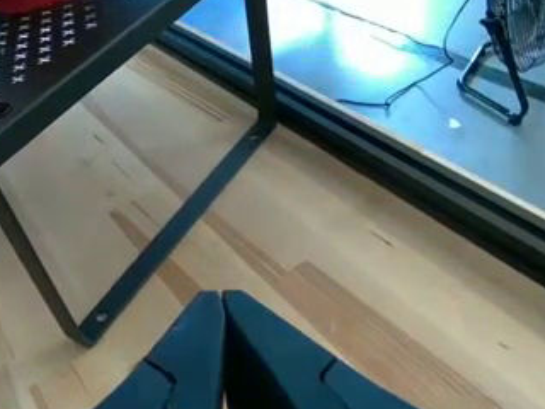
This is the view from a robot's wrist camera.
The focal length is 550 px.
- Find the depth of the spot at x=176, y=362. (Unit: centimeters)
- roughly 7.2 cm
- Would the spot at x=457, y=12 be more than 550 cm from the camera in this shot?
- no
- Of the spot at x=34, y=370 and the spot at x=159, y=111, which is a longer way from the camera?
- the spot at x=159, y=111
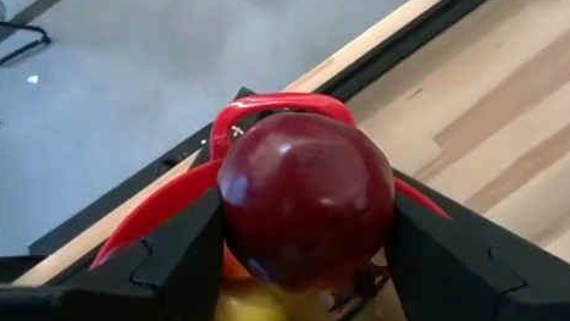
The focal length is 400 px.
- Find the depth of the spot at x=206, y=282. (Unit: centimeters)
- roughly 8.9 cm
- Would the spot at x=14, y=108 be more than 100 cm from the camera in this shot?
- yes
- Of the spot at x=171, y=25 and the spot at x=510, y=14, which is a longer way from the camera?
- the spot at x=171, y=25
